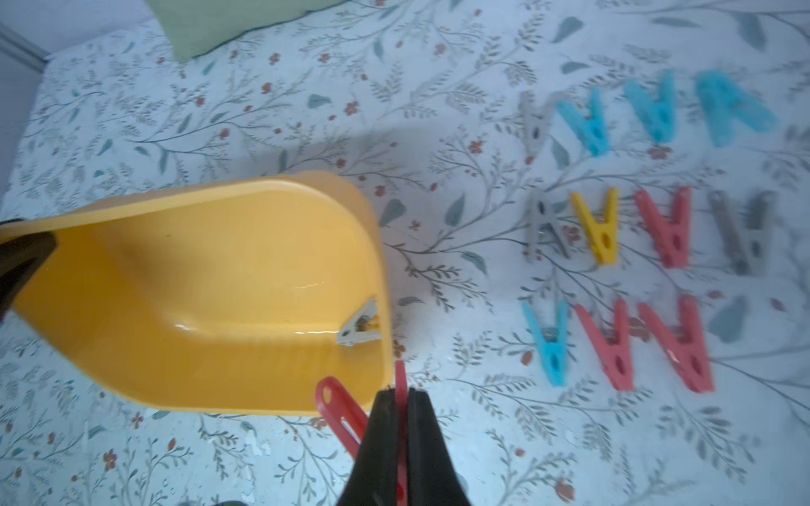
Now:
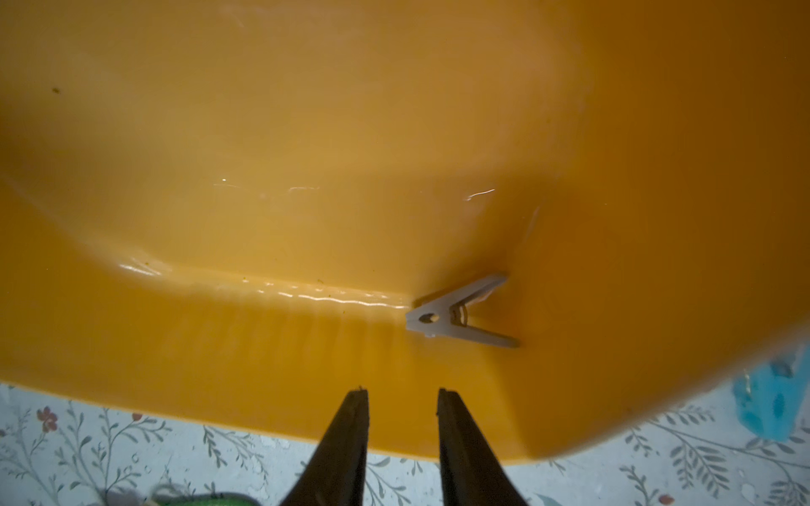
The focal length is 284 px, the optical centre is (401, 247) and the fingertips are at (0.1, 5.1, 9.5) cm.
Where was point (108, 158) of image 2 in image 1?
[183, 265]
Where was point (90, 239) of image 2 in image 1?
[167, 310]
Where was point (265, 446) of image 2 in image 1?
[255, 456]
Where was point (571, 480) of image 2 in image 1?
[456, 447]
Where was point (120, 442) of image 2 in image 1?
[156, 471]
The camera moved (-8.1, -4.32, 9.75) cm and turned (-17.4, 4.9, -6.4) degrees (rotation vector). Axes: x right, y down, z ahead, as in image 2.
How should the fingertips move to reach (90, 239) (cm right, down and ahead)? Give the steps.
Match in image 1: (167, 310)
Lens distortion: small, but non-square pixels can throw off triangulation
Depth ~ 15.2 cm
Right of the camera ~ -16.8 cm
Down from the camera ~ -0.4 cm
From the fingertips = (right, down, depth) - fingertips = (-16.8, -0.4, 15.2) - (0.1, 5.1, 9.5) = (-16.9, -5.5, 5.7) cm
Between the fingers? no
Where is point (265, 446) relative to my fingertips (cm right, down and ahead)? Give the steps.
Match in image 1: (255, 456)
Lens distortion: small
With the camera's turn undone = (255, 456) rotated by (17.4, -4.9, 6.4) degrees = (231, 335)
Parallax in y = 335 - 446 = -111 px
Pixels from centre = 335 - 247 = 88 px
Depth = (focal length * move down - pixels from centre * move ahead) / parallax = (284 * (-4.32) - 88 * 9.75) / (-111) = (-1226.88 - 858) / (-111) = -2084.88 / (-111) = 18.8 cm
Right of the camera ~ -9.0 cm
Down from the camera ~ 12.3 cm
From the fingertips = (right, down, depth) - fingertips = (-9.0, 12.3, 18.8) - (0.1, 5.1, 9.5) = (-9.1, 7.2, 9.3) cm
Between the fingers? no
